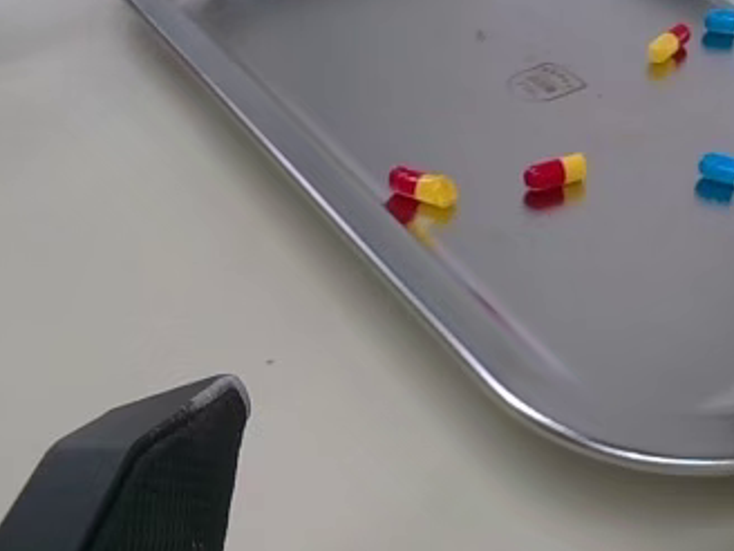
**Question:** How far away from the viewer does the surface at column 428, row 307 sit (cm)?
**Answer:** 17.5 cm

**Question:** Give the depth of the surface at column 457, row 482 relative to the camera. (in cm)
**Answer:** 17.4 cm

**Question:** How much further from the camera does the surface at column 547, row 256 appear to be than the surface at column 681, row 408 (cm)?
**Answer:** 4.5 cm

